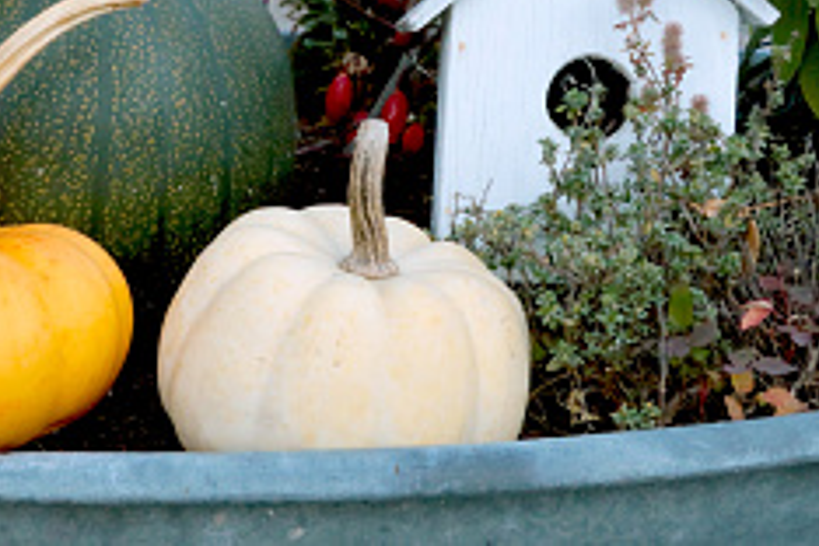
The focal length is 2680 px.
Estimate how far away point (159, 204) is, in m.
0.999
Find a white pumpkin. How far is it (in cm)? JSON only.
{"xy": [341, 334], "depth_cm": 87.8}
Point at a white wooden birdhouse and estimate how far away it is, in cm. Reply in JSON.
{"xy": [565, 33], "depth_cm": 103.8}
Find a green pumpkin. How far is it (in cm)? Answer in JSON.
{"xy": [68, 110], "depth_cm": 98.9}
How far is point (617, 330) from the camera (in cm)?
93.9
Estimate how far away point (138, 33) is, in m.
1.002
